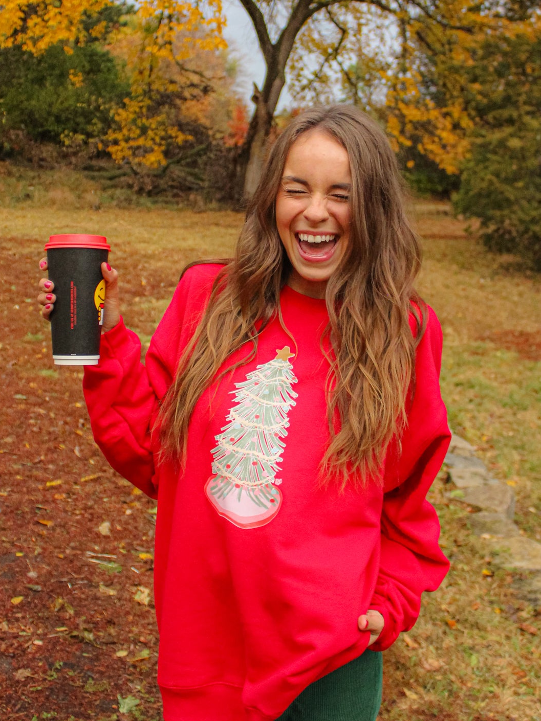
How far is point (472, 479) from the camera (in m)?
5.707
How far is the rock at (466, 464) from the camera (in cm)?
600.4
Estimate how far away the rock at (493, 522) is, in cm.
507.0
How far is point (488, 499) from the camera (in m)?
5.402
